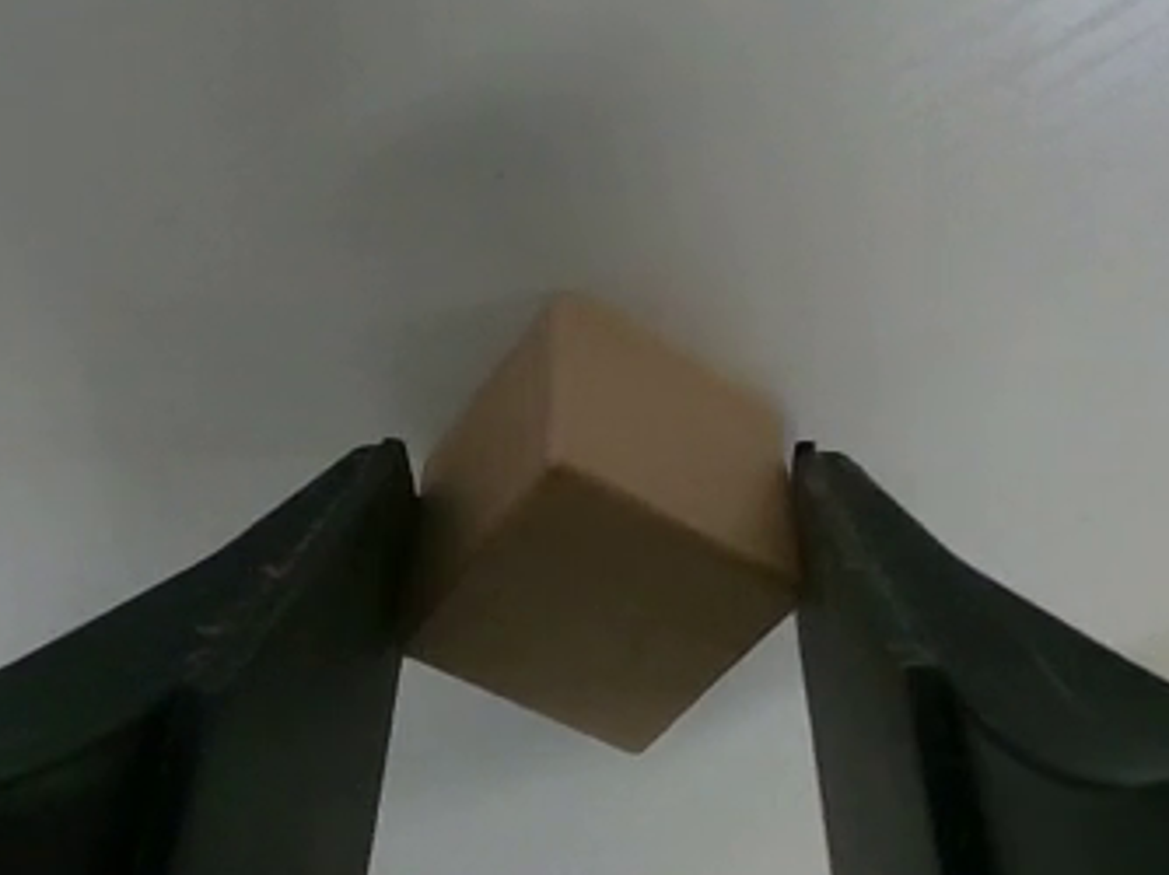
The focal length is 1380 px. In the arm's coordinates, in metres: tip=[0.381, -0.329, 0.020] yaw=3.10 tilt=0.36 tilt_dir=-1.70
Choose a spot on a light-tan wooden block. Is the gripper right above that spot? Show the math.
Light-tan wooden block: pixel (610, 558)
Spot straight below the gripper: (595, 477)
Gap right in the picture ~ 0.001 m
Gap up in the picture ~ 0.004 m
Picture right, in the arm's axes = (cos(yaw), sin(yaw)) = (cos(3.10), sin(3.10)) = (-0.999, 0.042)
Picture up, in the arm's axes = (-sin(yaw), cos(yaw)) = (-0.042, -0.999)
Move = gap right * picture right + gap up * picture up = 0.001 * (-0.999, 0.042) + 0.004 * (-0.042, -0.999) = (-0.001, -0.004) m
New position = tip + move = (0.381, -0.329) + (-0.001, -0.004) = (0.380, -0.333) m
Length of the move = sqrt((-0.001)**2 + (-0.004)**2) = 0.004 m
Lined up (within 0.02 m)? 0.004 < 0.02, so yes
